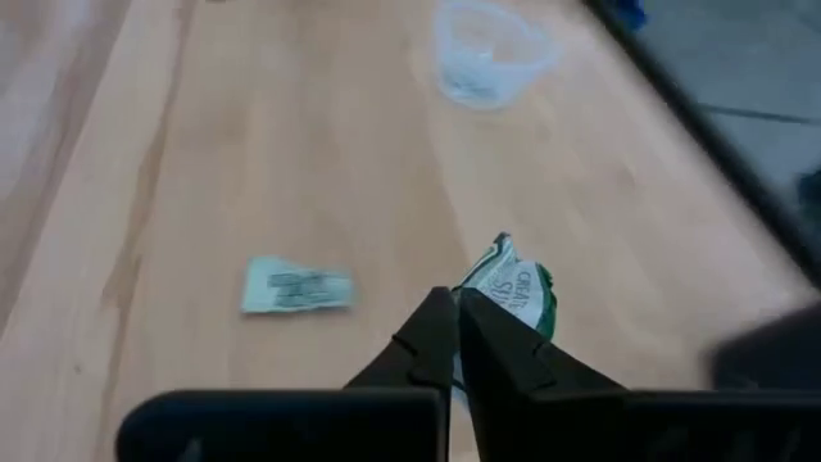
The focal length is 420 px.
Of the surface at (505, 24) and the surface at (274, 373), the surface at (505, 24) is higher.
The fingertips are 12 cm off the table.
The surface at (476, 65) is 4 cm above the table.
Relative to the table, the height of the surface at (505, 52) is 3 cm.
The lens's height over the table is 22 cm.
